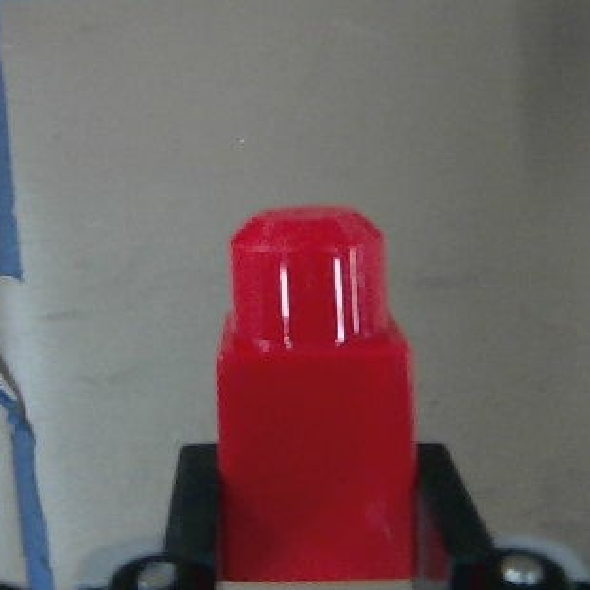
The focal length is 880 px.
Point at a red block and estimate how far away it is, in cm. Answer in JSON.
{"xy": [316, 437], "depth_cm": 13.9}
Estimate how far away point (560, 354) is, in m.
0.31
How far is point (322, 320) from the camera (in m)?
0.14
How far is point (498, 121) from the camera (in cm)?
30.0
